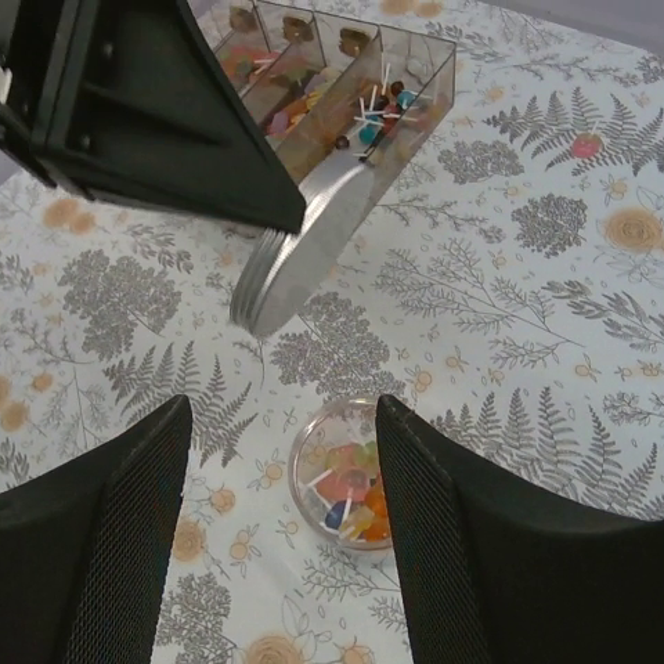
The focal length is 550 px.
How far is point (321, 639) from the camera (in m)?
0.347
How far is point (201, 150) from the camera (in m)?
0.178
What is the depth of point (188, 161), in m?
0.178
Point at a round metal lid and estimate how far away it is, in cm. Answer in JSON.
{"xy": [288, 266], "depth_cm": 19.5}
